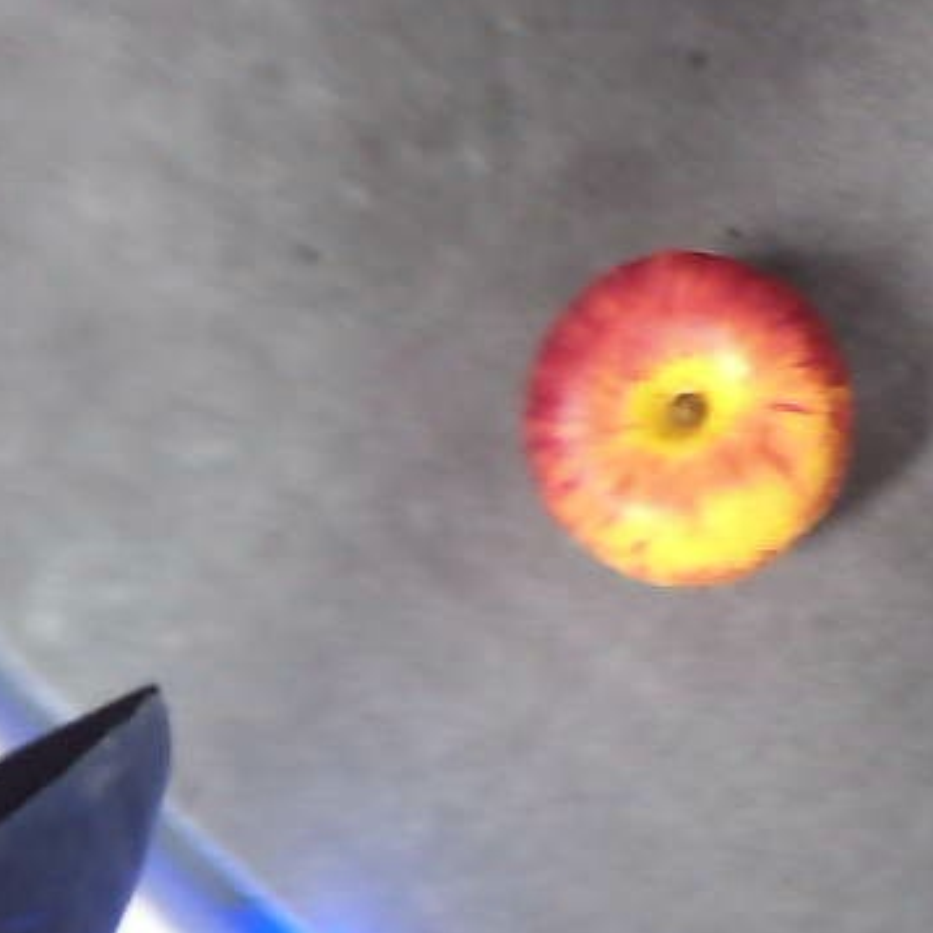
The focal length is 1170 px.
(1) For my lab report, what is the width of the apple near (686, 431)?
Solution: 6.8 cm.
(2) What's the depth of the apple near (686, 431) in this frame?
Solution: 24.0 cm.
